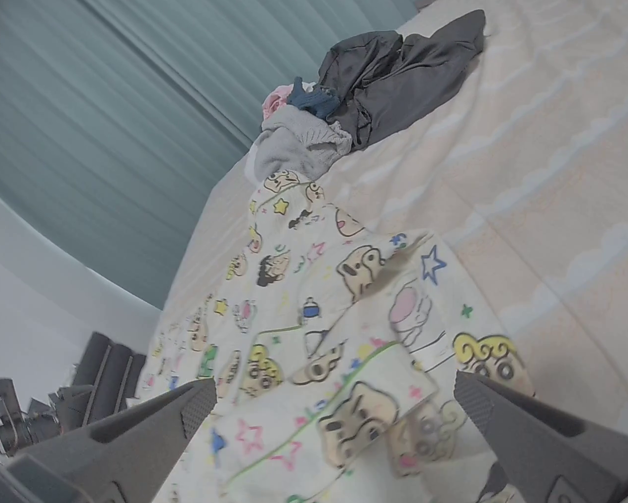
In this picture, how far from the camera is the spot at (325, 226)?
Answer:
254 mm
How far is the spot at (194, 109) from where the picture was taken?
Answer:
1305 mm
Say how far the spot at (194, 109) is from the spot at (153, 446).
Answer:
1665 mm
